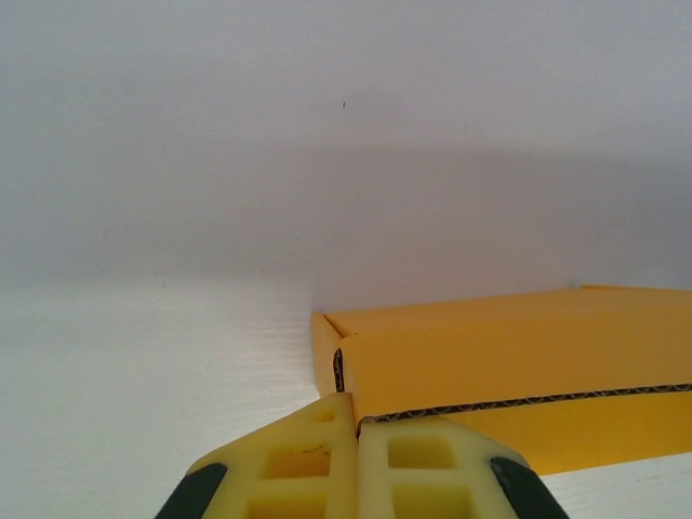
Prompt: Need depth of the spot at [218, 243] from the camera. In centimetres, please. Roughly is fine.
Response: 21

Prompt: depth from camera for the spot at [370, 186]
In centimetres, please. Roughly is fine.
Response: 22

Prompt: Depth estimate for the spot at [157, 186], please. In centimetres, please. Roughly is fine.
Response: 20

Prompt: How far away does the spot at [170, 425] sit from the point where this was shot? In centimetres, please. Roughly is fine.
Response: 20

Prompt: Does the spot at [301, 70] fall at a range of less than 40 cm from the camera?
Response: Yes.

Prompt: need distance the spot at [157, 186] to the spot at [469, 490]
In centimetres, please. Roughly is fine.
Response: 19

